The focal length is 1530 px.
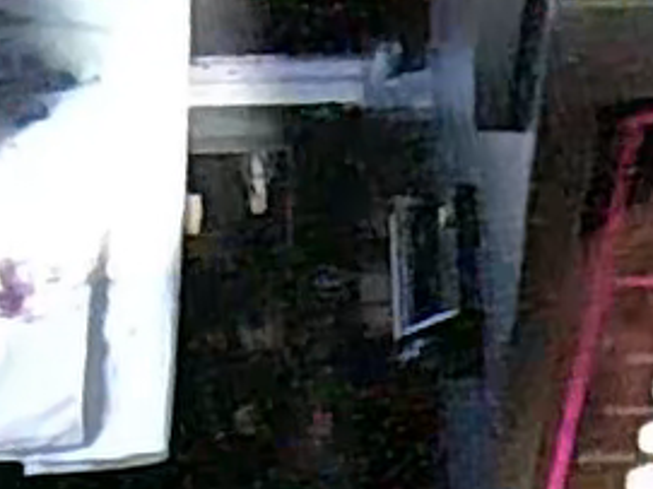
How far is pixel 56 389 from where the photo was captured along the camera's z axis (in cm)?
43.1

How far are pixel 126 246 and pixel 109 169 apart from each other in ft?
0.095

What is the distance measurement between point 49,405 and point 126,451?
0.087ft

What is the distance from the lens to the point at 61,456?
1.379 feet

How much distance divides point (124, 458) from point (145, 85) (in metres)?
0.129

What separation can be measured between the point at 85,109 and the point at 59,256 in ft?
0.182

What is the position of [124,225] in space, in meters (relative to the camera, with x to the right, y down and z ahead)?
(-0.061, -0.006, 0.458)

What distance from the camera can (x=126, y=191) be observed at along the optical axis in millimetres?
465

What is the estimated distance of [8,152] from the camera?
0.475 metres

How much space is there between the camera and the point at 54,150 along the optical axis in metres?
0.475

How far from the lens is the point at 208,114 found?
56.0 cm

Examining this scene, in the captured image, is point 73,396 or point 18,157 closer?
point 73,396

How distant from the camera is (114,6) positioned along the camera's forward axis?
0.507 meters

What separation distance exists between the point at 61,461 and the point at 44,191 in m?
0.090

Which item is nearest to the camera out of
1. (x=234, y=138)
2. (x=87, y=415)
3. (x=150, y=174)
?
(x=87, y=415)

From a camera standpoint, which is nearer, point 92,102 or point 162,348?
point 162,348

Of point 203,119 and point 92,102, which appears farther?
point 203,119

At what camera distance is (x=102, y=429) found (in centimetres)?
42.3

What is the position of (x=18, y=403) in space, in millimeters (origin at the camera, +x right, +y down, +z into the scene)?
(-87, 45, 428)

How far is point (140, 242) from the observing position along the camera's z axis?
456mm

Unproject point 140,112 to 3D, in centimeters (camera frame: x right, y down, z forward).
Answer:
(-5.9, -4.2, 48.2)

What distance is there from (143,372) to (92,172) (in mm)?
72

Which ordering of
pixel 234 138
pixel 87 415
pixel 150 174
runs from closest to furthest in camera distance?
pixel 87 415
pixel 150 174
pixel 234 138
